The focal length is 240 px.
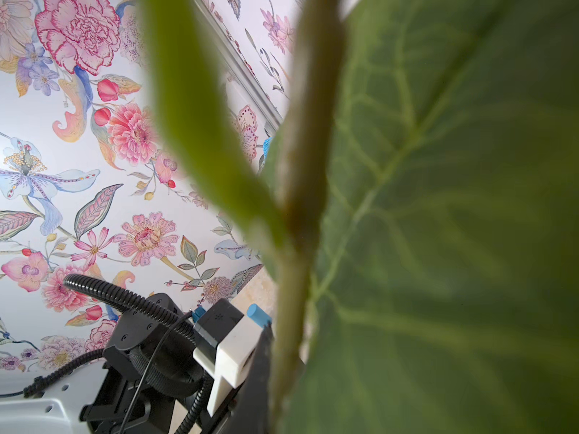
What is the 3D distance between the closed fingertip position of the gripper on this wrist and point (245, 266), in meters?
0.709

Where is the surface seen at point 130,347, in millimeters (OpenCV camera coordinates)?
(-139, 106, 207)

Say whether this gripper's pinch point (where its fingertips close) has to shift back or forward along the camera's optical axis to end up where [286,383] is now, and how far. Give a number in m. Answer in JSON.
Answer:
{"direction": "back", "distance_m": 0.024}

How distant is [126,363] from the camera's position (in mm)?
213

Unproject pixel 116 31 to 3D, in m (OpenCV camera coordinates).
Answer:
(-0.392, -0.392, 0.512)

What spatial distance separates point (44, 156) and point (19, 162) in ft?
0.158

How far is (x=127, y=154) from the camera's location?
58.3 cm

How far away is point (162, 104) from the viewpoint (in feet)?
0.198

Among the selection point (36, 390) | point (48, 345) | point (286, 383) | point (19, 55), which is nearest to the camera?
point (286, 383)

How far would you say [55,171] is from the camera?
0.532 metres

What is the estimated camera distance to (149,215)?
63.8 centimetres

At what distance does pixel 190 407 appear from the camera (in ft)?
0.749

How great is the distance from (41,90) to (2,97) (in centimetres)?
7.1

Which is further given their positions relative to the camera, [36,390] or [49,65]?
[49,65]

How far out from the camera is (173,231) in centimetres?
67.2

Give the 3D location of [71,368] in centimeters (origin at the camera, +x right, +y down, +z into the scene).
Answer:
(-24.4, 15.8, 26.2)

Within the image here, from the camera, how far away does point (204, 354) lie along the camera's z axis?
18.0 centimetres

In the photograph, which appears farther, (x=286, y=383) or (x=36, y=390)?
(x=36, y=390)

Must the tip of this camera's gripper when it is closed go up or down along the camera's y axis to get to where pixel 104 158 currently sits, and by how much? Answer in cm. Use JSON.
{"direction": "up", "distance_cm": 18.1}

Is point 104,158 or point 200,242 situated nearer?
point 104,158

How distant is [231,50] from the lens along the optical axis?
1.911 feet

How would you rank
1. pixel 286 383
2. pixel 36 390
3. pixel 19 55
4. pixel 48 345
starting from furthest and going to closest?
pixel 48 345
pixel 19 55
pixel 36 390
pixel 286 383

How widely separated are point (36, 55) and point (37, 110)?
0.104 m

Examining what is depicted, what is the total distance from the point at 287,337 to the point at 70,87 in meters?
0.717

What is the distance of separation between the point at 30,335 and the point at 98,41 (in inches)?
27.67

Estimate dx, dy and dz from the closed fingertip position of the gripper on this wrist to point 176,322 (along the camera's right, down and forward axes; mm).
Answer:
(-99, 43, 123)

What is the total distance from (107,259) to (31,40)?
0.480 meters
